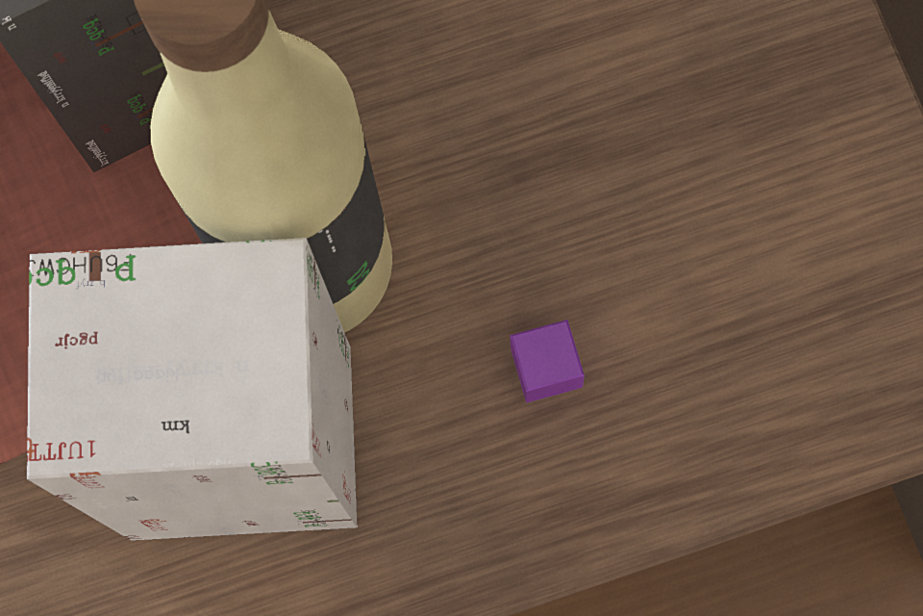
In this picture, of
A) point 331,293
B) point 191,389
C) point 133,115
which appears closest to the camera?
point 191,389

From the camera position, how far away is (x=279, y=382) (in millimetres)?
486

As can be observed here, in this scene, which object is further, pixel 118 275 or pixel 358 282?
pixel 358 282

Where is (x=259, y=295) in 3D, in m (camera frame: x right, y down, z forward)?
(-0.057, -0.004, 0.493)

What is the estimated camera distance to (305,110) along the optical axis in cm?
47.2

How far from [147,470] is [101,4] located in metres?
0.15

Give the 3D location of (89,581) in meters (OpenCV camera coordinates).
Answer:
(-0.130, 0.096, 0.610)

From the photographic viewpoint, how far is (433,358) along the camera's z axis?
24.66 inches

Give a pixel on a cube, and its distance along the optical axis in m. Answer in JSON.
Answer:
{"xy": [546, 361], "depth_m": 0.603}

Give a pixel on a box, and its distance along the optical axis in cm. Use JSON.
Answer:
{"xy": [191, 390], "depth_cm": 48.7}

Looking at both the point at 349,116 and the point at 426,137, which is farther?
the point at 426,137

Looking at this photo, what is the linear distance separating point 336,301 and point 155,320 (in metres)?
0.11

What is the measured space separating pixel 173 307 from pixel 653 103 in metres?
0.23

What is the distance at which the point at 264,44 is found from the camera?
43.3 cm

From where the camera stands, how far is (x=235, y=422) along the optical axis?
484 millimetres

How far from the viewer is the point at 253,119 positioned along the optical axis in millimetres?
458

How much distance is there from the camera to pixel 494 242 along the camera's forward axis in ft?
2.09

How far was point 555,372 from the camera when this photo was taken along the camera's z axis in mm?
602

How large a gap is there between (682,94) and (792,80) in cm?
4.1
